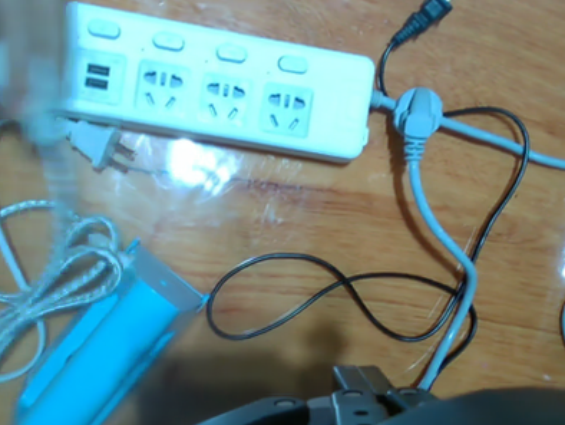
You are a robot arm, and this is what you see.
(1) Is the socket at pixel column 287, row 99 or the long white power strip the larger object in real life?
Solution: long white power strip
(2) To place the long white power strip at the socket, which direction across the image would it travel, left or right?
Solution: right
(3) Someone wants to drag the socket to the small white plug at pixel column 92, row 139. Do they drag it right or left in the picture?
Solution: left
